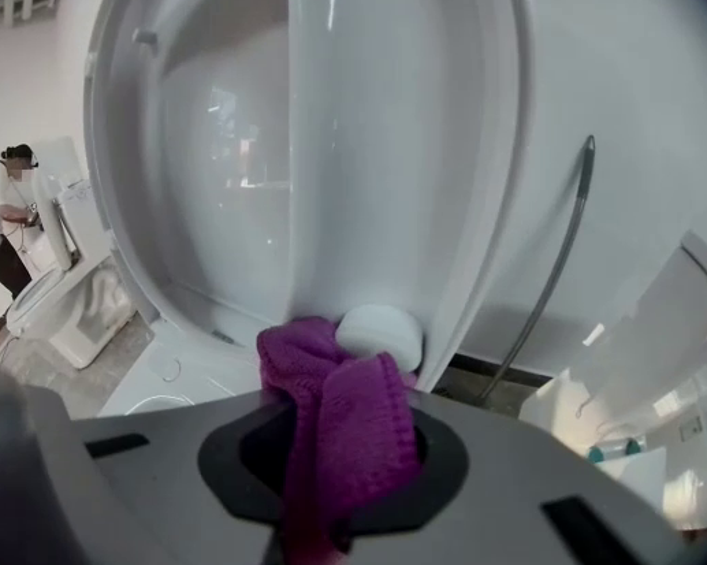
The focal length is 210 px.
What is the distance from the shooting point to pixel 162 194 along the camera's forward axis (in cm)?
18.9

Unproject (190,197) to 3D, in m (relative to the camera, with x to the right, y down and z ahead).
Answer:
(-0.179, -0.094, 0.180)

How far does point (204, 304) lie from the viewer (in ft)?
0.85

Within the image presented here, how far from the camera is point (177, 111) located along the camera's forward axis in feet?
0.42

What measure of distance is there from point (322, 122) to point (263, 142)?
0.05 m

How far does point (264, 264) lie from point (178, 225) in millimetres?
146

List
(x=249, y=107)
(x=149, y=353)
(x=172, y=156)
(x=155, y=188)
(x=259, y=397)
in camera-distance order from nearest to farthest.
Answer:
(x=259, y=397)
(x=249, y=107)
(x=172, y=156)
(x=155, y=188)
(x=149, y=353)

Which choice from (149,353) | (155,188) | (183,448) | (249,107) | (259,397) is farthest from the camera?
(149,353)

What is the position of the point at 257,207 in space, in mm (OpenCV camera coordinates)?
(-84, -67, 165)

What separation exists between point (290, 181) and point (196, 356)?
10.64 inches

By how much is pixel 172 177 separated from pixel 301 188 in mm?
177

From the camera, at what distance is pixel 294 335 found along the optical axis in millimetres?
110

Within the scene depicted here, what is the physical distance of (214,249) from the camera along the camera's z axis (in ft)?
0.69

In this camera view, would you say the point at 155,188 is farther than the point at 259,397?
Yes

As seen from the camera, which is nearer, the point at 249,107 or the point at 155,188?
the point at 249,107

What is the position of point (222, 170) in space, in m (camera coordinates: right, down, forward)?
(-0.119, -0.103, 0.154)

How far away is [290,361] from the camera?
0.324ft

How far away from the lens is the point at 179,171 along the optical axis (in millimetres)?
166

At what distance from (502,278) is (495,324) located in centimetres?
16.9

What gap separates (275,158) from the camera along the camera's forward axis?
0.449 feet

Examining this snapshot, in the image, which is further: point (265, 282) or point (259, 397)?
point (265, 282)

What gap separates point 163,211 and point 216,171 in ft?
0.44

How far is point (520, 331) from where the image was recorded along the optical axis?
510 millimetres
